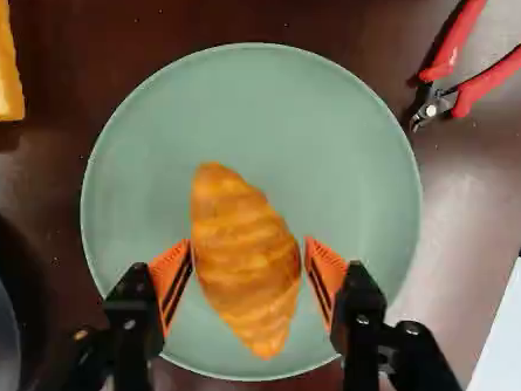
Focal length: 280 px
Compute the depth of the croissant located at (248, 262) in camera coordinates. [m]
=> Roughly 0.16 meters
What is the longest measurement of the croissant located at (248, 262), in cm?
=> Roughly 11 centimeters
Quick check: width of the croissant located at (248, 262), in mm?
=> Roughly 63 millimeters
